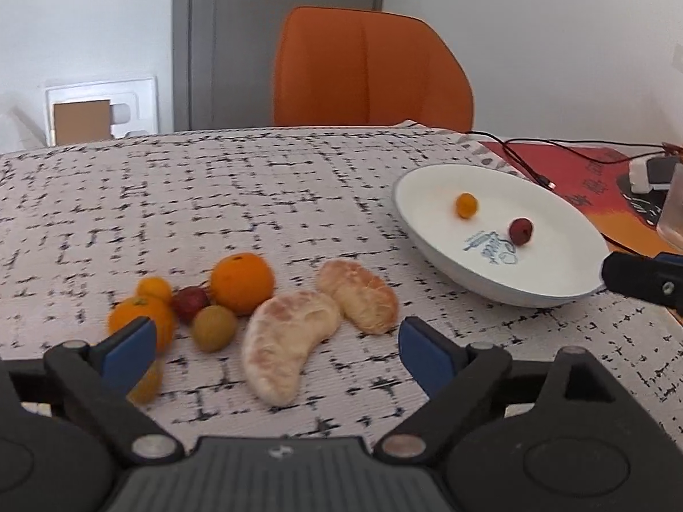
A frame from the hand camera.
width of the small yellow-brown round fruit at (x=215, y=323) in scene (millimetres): 28
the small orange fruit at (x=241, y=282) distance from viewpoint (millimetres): 260
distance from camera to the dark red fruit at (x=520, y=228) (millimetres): 341
